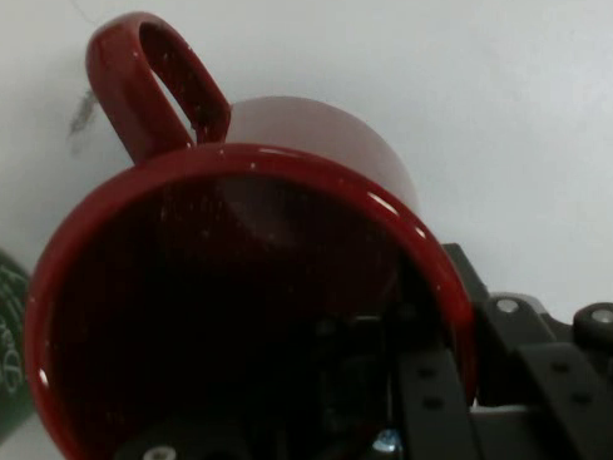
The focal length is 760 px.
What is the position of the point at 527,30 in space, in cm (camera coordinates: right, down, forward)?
(7.4, -6.7, 25.4)

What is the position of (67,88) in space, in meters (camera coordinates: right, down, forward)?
(-0.083, -0.049, 0.263)

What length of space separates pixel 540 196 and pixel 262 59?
10.6 cm

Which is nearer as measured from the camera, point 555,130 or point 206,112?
point 206,112

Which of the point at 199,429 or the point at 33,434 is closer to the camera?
the point at 199,429

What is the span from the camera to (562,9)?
0.252 m

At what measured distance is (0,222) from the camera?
0.270 metres

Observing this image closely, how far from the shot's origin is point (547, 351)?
0.409 feet

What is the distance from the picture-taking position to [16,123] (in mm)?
265

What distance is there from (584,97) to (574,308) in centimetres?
7.3

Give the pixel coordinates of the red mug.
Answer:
(245, 265)

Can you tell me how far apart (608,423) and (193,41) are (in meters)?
0.196

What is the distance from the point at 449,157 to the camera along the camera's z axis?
0.854 feet

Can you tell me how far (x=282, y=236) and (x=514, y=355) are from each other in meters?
0.117

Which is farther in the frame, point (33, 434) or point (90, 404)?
point (33, 434)

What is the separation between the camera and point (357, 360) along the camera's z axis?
0.478 ft

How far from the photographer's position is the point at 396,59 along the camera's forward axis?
25.7 centimetres

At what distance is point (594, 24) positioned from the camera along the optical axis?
25.3 centimetres
